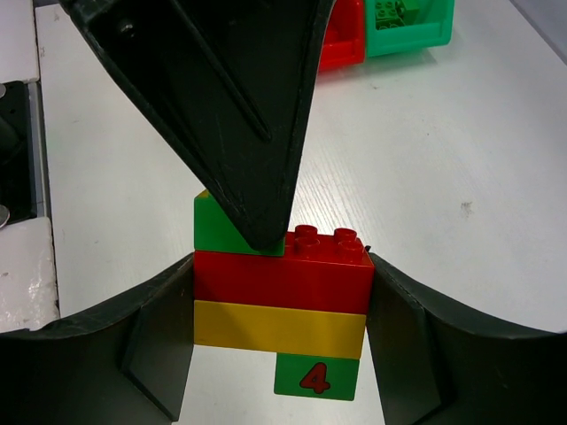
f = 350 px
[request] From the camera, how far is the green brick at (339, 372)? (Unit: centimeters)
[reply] About 12.7 cm
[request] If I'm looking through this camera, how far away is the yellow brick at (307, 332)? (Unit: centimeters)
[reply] About 12.4 cm
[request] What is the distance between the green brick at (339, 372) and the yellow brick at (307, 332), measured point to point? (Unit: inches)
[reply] About 0.8 in
